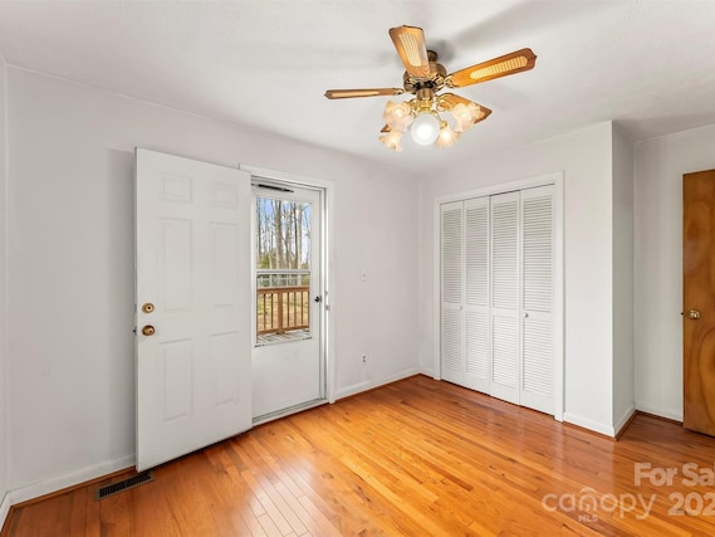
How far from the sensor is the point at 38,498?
1.96 metres

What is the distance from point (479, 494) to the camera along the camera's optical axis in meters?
1.99

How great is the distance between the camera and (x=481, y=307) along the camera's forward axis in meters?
3.52

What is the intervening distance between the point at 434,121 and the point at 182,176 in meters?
1.72

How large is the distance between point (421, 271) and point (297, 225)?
1.69 meters

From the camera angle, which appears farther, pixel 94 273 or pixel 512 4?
pixel 94 273

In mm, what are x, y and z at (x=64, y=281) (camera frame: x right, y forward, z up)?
(-1725, 2047, -74)

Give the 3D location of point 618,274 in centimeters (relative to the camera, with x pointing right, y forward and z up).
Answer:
(209, 272, -5)

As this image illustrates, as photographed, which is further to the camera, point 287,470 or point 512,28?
point 287,470

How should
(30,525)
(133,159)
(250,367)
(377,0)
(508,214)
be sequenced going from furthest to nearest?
1. (508,214)
2. (250,367)
3. (133,159)
4. (30,525)
5. (377,0)

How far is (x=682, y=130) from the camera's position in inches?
109

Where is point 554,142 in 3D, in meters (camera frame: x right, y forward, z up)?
(1.69, 2.91, 1.07)

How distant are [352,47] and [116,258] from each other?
191cm

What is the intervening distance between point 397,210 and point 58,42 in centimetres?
297

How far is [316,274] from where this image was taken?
3.31m

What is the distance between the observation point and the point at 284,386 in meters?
3.12

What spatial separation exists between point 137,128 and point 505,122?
262 centimetres

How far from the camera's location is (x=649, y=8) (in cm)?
143

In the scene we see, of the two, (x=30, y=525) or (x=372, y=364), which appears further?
(x=372, y=364)

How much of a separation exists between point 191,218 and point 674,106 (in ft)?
11.2

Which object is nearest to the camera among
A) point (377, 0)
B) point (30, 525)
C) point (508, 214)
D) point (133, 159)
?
point (377, 0)

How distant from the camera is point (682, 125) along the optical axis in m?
2.66

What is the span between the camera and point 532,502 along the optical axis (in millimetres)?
1916
